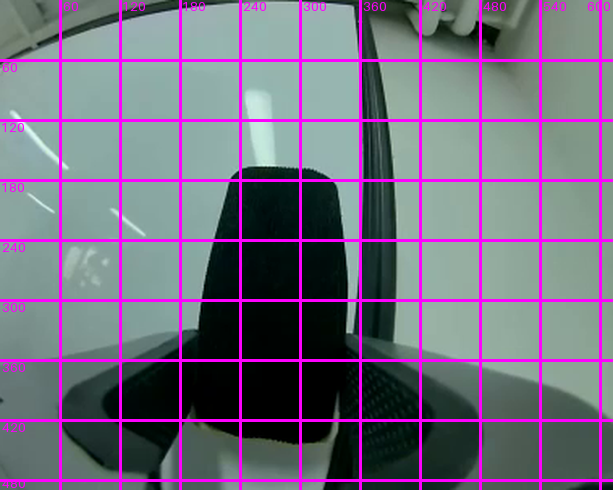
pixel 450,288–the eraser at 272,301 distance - 19.8 inches
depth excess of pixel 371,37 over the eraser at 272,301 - 5.1 inches
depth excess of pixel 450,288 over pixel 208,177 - 13.2 inches
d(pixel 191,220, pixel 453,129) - 31.9 inches
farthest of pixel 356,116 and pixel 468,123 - pixel 468,123
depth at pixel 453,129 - 25.8 inches
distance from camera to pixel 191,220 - 5.5 inches
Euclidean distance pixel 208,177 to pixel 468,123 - 33.8 inches
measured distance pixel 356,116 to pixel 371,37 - 6.2 inches
